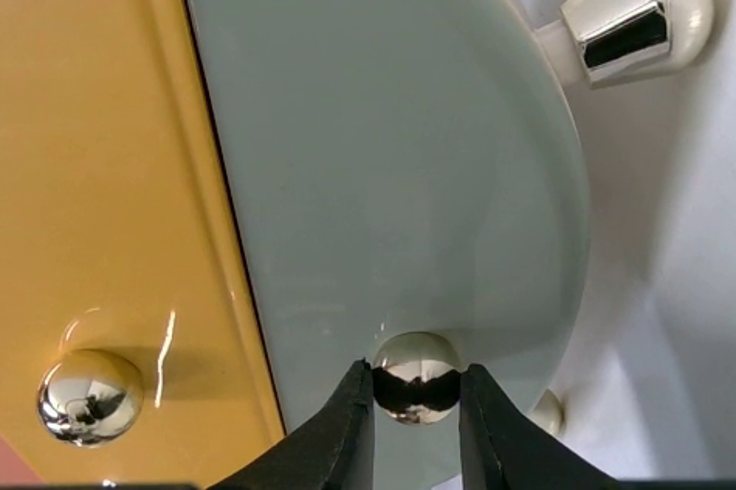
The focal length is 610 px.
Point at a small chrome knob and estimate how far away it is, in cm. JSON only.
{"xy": [90, 396], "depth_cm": 13.7}
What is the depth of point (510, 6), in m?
0.107
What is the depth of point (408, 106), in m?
0.114
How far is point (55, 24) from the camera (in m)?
0.095
